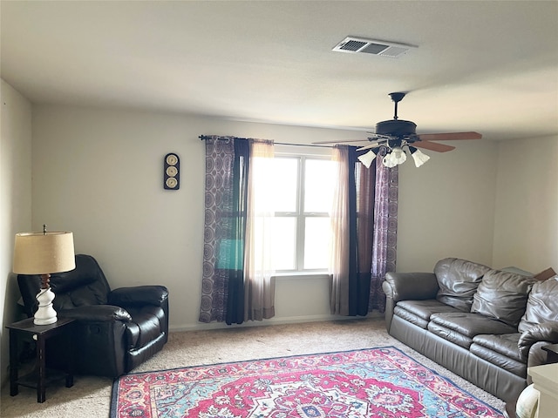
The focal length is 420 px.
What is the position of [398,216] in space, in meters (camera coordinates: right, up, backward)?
(1.61, -0.10, -5.61)

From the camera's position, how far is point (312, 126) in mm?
5148

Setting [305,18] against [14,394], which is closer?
[305,18]

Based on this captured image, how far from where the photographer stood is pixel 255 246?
4910 millimetres

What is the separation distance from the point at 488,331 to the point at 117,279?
12.3 feet

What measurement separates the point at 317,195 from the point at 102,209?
2.57 m

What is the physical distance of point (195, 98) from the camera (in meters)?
3.80

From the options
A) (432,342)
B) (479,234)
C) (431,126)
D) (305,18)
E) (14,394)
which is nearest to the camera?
(305,18)

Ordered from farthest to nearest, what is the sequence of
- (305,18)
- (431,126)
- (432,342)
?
(431,126), (432,342), (305,18)

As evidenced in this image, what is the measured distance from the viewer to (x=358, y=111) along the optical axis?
13.8 feet

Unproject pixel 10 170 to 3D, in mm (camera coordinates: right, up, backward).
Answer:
(-2297, 332, -3562)

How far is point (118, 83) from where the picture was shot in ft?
10.8

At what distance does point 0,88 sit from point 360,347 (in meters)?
4.03

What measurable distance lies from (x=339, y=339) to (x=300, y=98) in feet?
8.68

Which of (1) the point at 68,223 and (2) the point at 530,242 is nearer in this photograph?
(1) the point at 68,223

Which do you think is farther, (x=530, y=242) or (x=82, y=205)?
(x=530, y=242)

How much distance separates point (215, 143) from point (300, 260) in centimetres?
181

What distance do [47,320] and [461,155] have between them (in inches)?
213

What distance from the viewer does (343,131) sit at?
5.34 m

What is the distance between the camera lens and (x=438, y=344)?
3.99m

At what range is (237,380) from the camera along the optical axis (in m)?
3.49

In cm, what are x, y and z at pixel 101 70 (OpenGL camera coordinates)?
(-127, 99, -298)

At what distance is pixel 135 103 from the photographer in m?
4.05
